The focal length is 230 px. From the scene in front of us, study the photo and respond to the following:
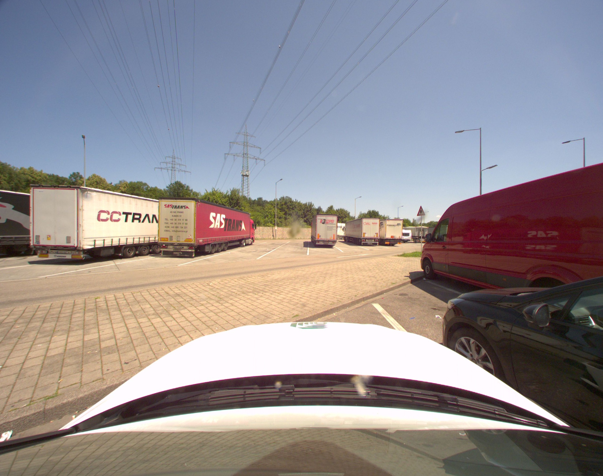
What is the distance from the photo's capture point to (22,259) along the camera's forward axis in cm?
1337

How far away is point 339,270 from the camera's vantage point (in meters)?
9.22

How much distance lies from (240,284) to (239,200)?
42198 millimetres

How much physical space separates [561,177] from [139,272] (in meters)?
13.0

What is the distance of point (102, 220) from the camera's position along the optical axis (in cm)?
1262

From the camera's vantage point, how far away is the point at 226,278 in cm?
722

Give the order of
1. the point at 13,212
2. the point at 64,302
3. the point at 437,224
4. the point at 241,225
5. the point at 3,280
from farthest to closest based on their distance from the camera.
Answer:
1. the point at 241,225
2. the point at 13,212
3. the point at 3,280
4. the point at 437,224
5. the point at 64,302

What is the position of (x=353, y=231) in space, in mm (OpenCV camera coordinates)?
(8011, -846, 37631)

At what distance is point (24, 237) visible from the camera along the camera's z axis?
46.7 ft

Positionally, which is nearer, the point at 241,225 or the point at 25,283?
the point at 25,283

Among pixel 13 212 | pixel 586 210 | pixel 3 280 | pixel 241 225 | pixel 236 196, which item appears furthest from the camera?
pixel 236 196

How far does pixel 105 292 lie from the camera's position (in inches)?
239

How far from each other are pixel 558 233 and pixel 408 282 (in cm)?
410

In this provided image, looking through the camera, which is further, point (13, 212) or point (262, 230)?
point (262, 230)

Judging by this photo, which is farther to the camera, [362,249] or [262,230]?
[262,230]

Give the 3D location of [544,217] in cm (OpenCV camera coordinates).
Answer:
(403, -32, 381)

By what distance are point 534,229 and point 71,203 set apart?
57.7 feet

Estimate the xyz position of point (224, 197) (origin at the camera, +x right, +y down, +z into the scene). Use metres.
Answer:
(-16.15, -7.68, 44.61)

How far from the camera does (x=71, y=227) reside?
1143 cm

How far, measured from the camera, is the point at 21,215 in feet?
46.1

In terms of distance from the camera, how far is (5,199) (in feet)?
43.7

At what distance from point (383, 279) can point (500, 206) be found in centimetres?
373

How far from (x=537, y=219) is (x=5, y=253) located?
81.7ft
